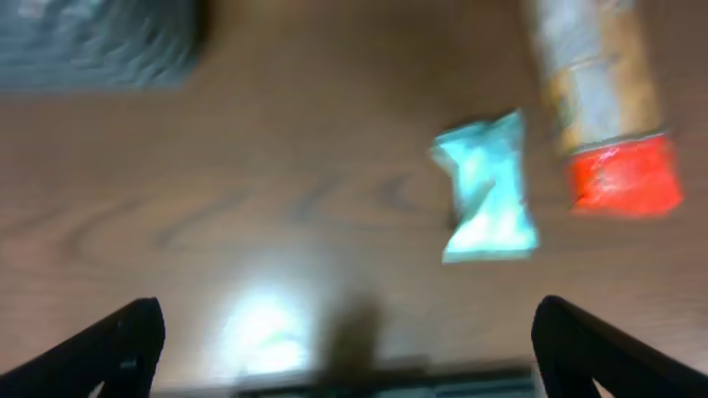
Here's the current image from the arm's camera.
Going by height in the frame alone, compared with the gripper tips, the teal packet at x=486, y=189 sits higher.
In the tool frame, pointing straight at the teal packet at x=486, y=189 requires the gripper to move down.
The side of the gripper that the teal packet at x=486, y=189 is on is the right.
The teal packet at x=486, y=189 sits 32.0 centimeters from the camera.
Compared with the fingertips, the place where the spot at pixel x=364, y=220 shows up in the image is higher.
